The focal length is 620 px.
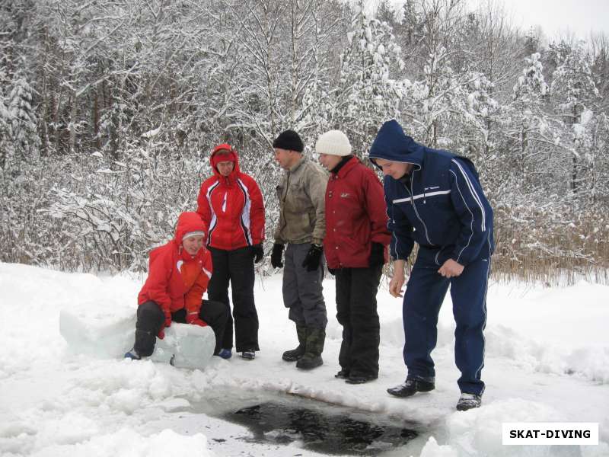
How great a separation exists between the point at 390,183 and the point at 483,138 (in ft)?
39.9

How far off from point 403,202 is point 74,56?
2521 centimetres

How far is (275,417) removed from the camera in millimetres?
4176

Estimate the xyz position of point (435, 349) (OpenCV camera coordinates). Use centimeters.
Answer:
(121, 112, 570)

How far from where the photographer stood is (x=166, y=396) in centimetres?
448

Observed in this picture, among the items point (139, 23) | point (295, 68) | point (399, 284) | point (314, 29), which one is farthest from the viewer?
point (139, 23)

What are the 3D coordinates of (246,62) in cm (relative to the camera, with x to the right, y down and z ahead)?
(-177, -506, 1873)

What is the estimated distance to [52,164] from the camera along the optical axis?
14.6 metres

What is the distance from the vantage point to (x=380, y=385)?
480 cm

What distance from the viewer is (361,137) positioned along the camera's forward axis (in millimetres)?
12859

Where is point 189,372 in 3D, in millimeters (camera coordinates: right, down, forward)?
(-934, 1163, 4992)

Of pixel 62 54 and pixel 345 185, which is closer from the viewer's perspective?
pixel 345 185

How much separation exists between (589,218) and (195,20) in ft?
58.6

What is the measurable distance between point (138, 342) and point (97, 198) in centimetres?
619

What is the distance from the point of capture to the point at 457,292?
4223 mm

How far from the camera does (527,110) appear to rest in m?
24.7

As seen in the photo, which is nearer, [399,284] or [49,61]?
[399,284]

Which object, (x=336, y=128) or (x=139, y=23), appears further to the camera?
(x=139, y=23)

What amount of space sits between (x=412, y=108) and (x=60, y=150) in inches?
693

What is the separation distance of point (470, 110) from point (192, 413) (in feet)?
45.8

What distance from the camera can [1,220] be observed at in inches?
432

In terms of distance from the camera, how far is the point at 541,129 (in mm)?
22828

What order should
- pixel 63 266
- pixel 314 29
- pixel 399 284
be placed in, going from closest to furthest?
pixel 399 284, pixel 63 266, pixel 314 29
